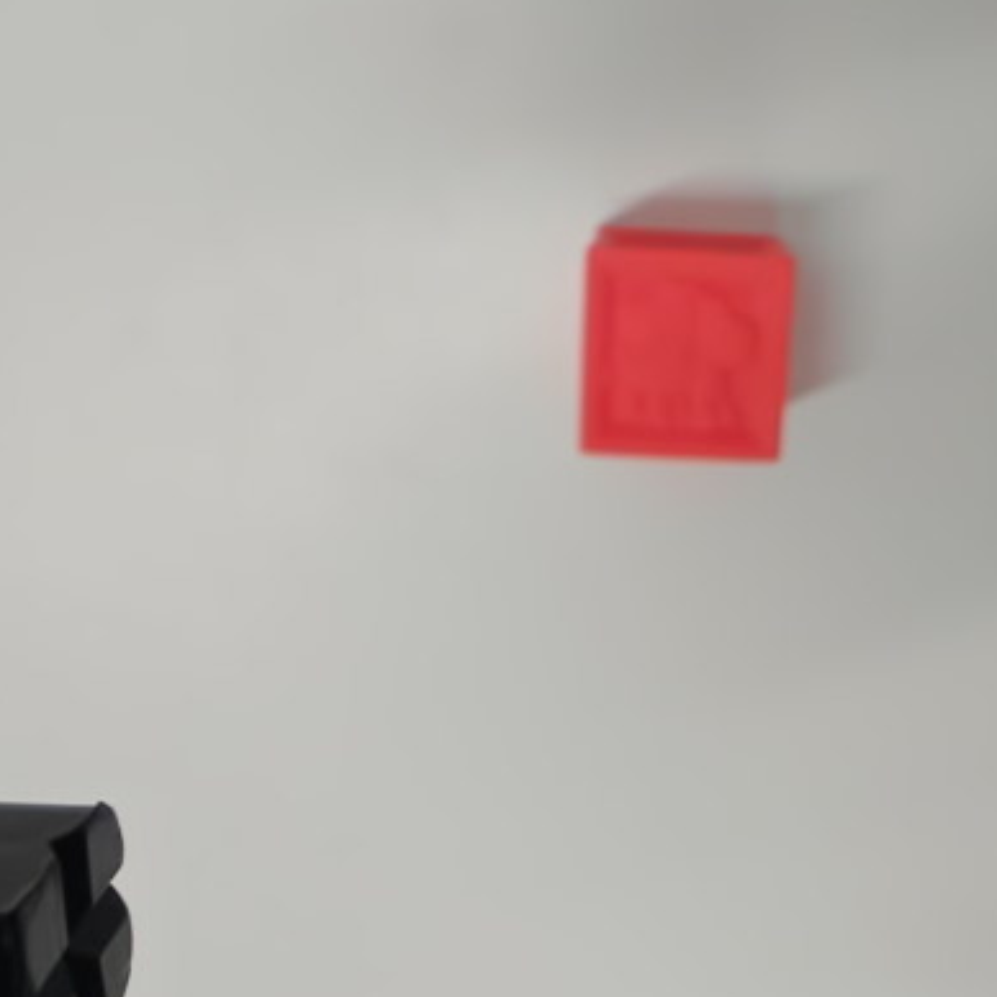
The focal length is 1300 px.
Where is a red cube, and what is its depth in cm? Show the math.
Pixel: (687, 307)
Opposite edges: (587, 338), (787, 350)
Size in the image = sqrt((787 - 587)**2 + (350 - 338)**2) = 200 px
Actual size ~ 5.2 cm
Distance = focal length * actual size / size in the image = 1300 * 5.2 / 200 = 33.8 cm
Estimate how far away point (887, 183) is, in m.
0.374
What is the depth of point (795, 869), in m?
0.440
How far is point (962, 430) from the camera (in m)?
0.394
